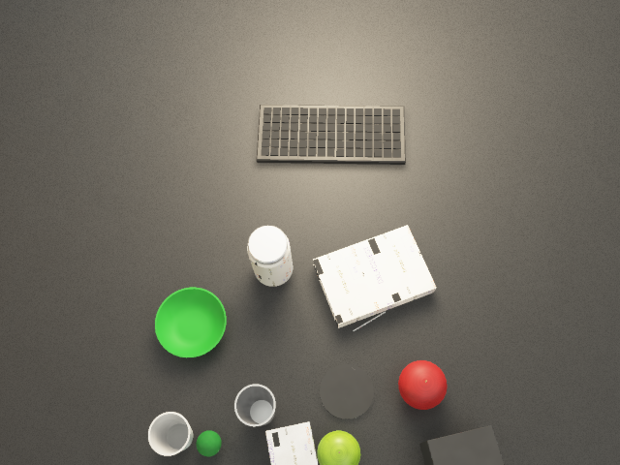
> Which is closer to the camera if you compare the spot at 321,149 and the ball at 208,443? Answer in a sentence.
Between the spot at 321,149 and the ball at 208,443, the one closer to the camera is the ball at 208,443.
> Which is closer to the camera if you compare the jar at 270,256 and the keyboard at 331,135? Answer in a sentence.
Between the jar at 270,256 and the keyboard at 331,135, the one closer to the camera is the jar.
> How much more distant from the viewpoint is the bowl at 190,322 than the spot at 305,439, in feet? Answer in a sentence.
Along the depth axis, the bowl at 190,322 lies beyond the spot at 305,439 by 0.6 feet.
> From this vantage point, how far off is the spot at 272,107, in feet? Answer in a sentence.
The photo places the spot at 272,107 at a depth of 4.5 feet.
